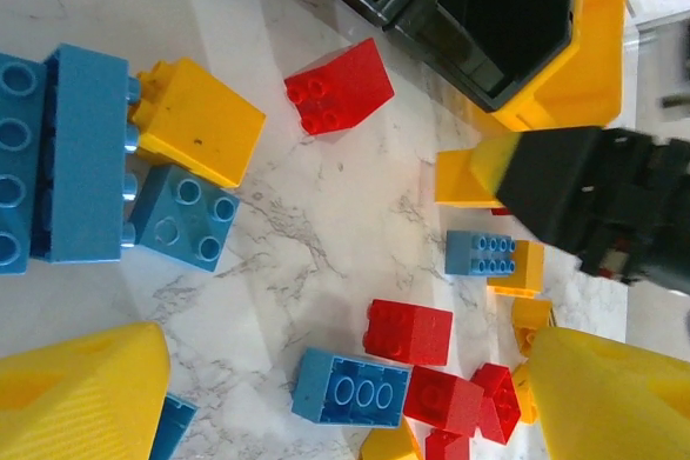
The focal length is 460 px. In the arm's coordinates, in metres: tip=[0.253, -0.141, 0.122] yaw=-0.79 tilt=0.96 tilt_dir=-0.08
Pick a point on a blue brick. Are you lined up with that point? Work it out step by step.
Blue brick: at (352, 387)
Where the gripper would land if it went straight down: (129, 292)
Gap right in the image ≈ 0.099 m
Gap up in the image ≈ -0.053 m
Image right, in the arm's axes = (cos(yaw), sin(yaw)) = (cos(-0.79), sin(-0.79)) = (0.704, -0.710)
Image up, in the arm's axes = (-sin(yaw), cos(yaw)) = (0.710, 0.704)
Move = gap right * image right + gap up * image up = 0.099 * (0.704, -0.710) + (-0.053) * (0.710, 0.704) = (0.032, -0.108) m
New position = tip + move = (0.253, -0.141) + (0.032, -0.108) = (0.285, -0.249) m
Distance to move = sqrt(0.032^2 + (-0.108)^2) = 0.113 m
Lined up (within 0.02 m)? 0.113 >= 0.02, so no
